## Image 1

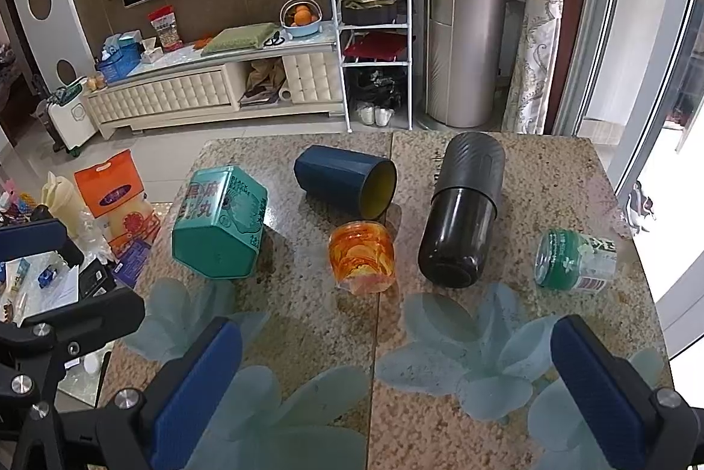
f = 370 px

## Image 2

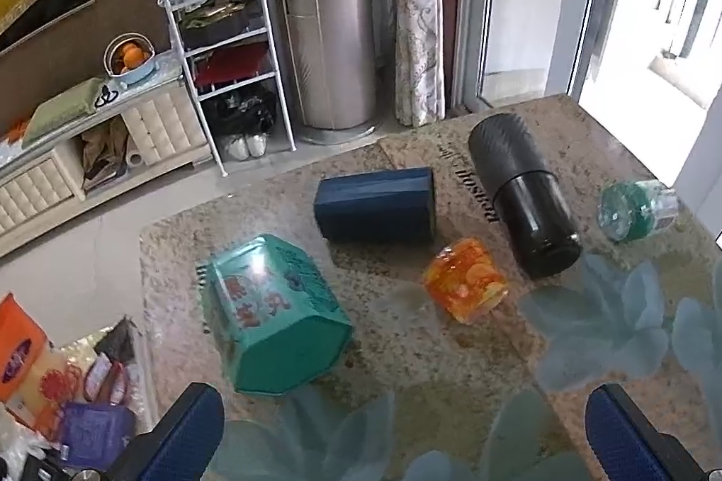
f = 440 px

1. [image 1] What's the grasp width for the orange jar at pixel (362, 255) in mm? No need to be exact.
Best guess: 65 mm.
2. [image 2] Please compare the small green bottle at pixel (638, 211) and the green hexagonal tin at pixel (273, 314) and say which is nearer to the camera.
The green hexagonal tin is the nearer one.
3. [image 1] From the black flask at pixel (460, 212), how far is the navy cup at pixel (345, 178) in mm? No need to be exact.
Roughly 136 mm.
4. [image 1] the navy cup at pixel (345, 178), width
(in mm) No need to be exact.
Around 74 mm, I'd say.
